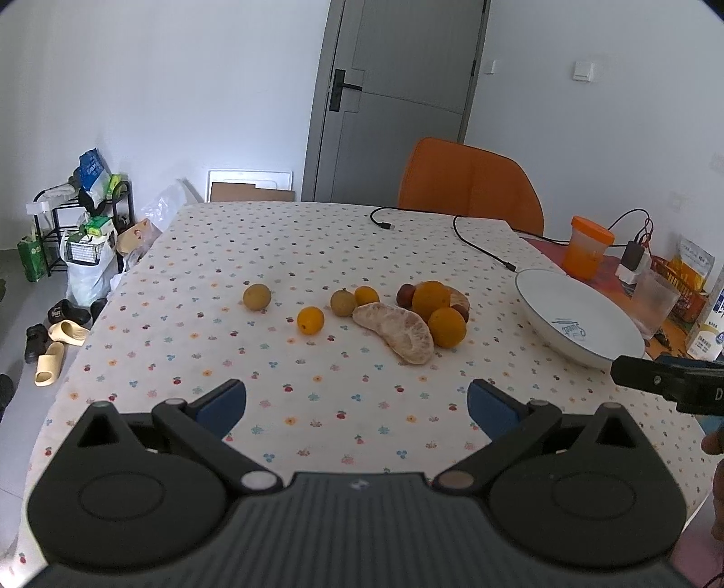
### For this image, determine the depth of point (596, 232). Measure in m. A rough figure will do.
0.54 metres

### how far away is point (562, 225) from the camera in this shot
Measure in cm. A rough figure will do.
116 centimetres

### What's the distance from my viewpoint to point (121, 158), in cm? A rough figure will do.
142 centimetres

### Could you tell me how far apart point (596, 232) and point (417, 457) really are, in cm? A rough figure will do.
59 centimetres

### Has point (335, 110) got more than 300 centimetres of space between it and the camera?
no

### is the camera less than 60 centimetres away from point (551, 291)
yes

